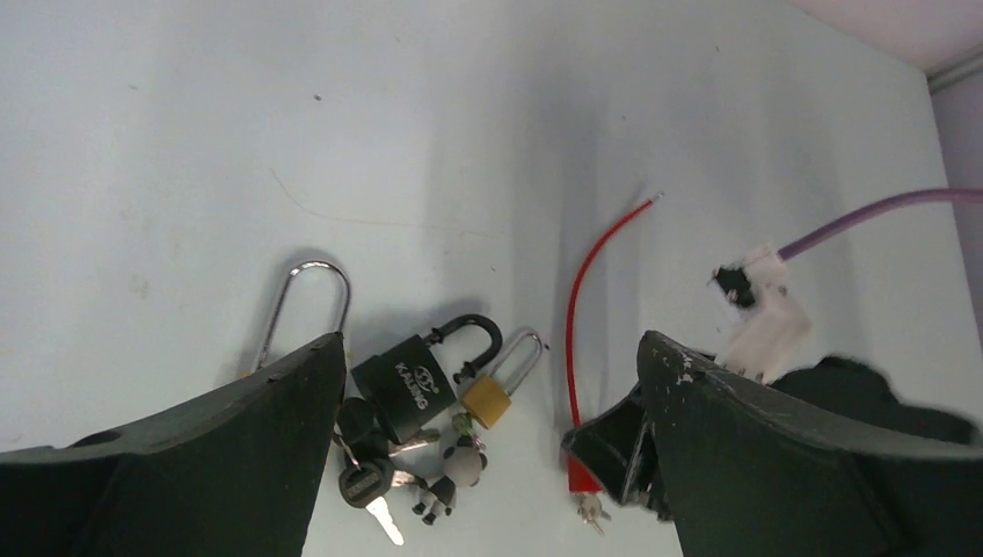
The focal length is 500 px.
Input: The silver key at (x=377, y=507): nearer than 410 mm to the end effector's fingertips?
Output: yes
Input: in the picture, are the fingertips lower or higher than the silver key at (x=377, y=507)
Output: higher
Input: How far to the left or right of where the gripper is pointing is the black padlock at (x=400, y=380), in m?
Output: 0.057 m to the left
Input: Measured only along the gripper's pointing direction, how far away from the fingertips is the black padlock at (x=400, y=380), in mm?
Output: 71 mm
